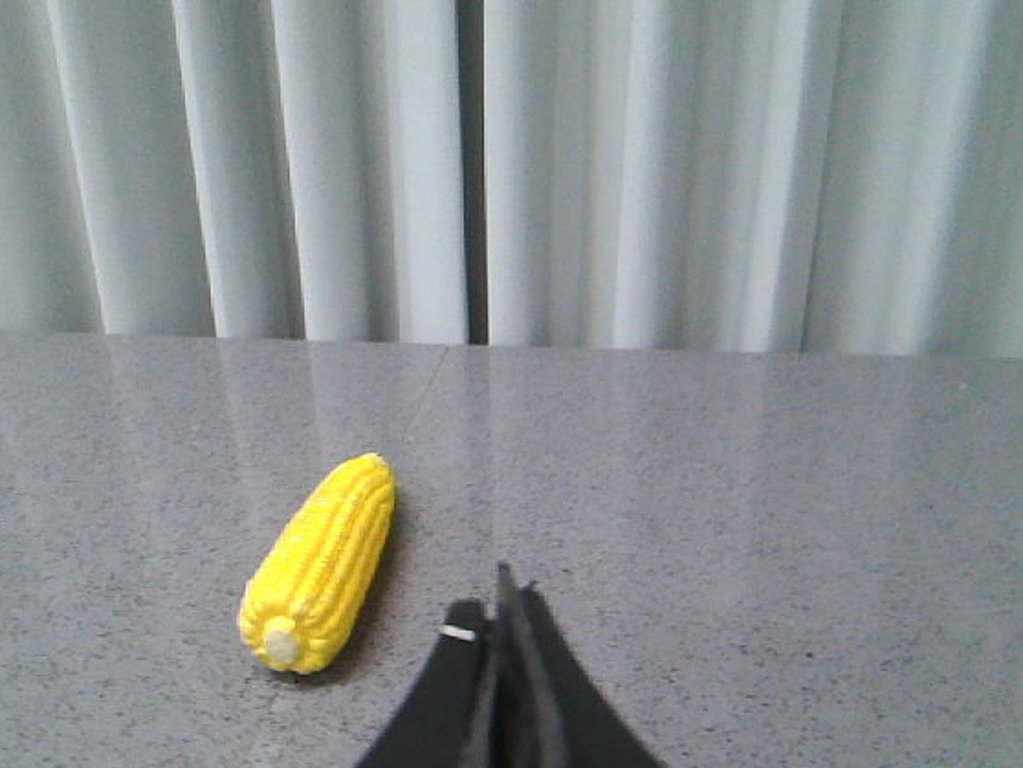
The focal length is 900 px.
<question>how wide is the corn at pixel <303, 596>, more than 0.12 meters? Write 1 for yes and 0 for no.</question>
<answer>0</answer>
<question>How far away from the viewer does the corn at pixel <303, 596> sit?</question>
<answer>It's 38.7 centimeters away.</answer>
